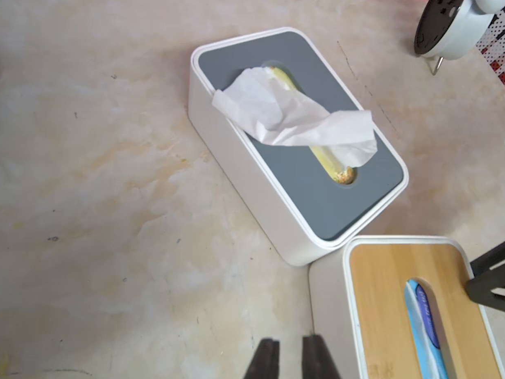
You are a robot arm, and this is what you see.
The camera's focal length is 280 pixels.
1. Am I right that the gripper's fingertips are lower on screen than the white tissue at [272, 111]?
Yes.
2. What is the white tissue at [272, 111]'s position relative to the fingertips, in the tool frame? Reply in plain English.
Using the gripper's own axes, the move from the fingertips to the white tissue is 11 mm to the left, 49 mm up and 143 mm forward.
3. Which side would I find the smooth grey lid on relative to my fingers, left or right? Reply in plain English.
With the gripper as reference, the smooth grey lid sits to the right.
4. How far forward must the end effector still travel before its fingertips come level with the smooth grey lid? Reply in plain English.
Depth-wise, along the approach, the smooth grey lid lies in front of the fingers by 118 mm.
